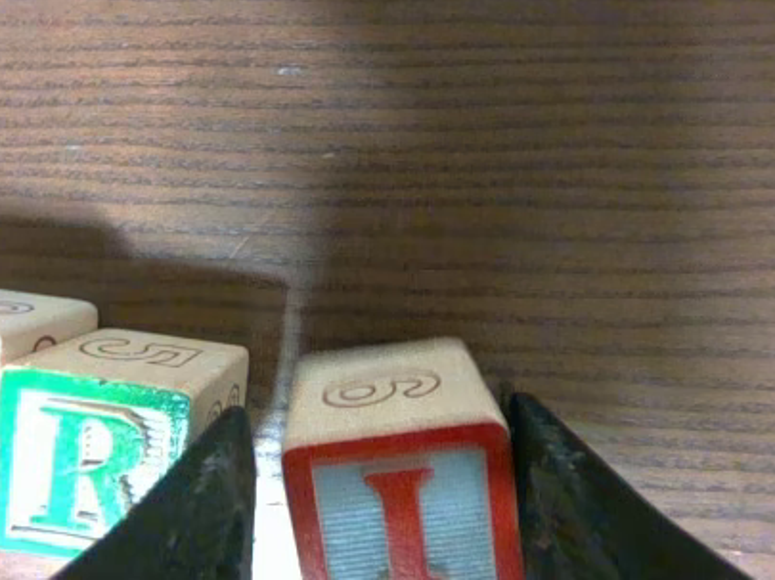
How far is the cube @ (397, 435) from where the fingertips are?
0.6 inches

